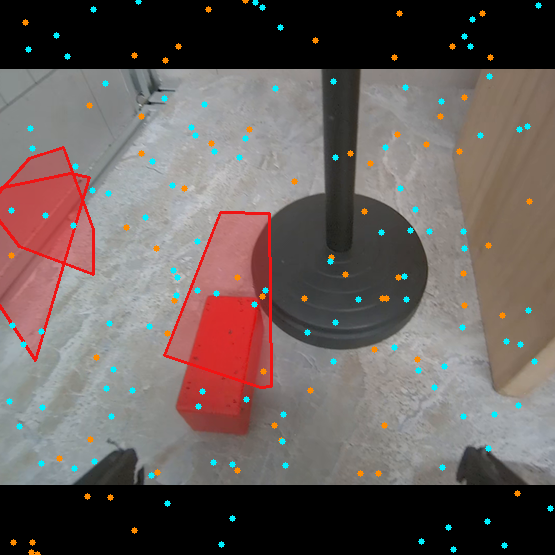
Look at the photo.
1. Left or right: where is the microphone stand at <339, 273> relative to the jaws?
right
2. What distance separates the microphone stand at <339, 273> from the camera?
204 millimetres
